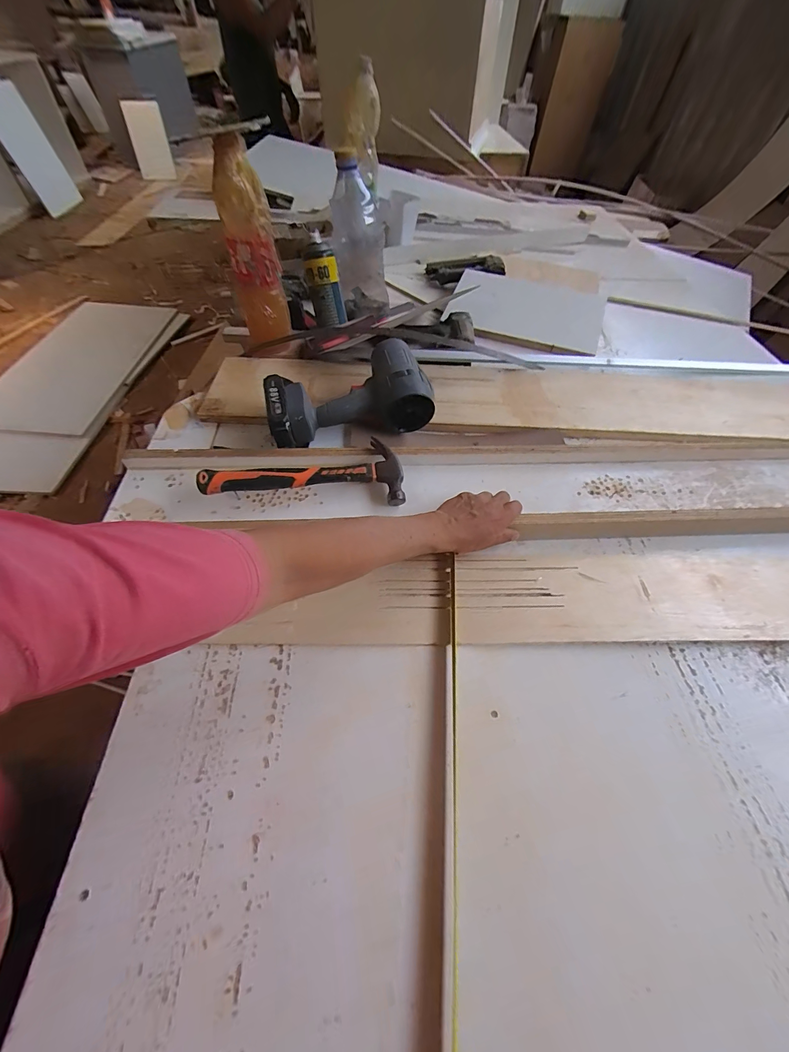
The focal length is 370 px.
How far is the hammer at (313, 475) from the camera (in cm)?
52.5
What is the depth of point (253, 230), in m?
0.62
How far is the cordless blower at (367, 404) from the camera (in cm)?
61.0
